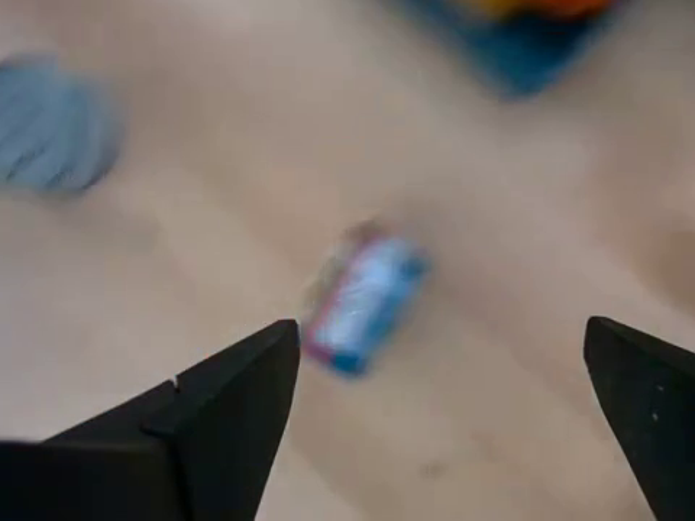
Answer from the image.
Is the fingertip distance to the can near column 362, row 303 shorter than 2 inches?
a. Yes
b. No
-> b. No
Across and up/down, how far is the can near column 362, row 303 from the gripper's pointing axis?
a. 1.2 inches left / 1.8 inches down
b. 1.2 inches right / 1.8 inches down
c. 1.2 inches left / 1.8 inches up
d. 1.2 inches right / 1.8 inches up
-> a. 1.2 inches left / 1.8 inches down
